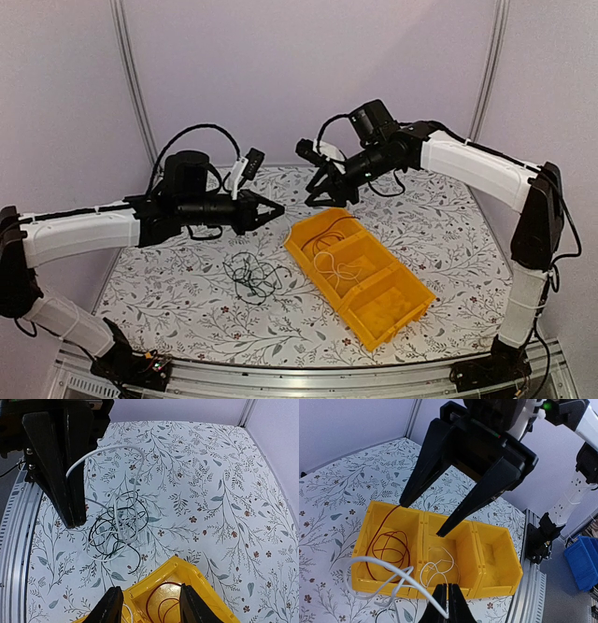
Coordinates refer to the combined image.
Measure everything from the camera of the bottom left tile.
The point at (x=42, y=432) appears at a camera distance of 0.080 m.
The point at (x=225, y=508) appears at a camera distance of 0.384 m.
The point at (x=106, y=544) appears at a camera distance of 0.337 m.
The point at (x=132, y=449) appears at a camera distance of 0.471 m.
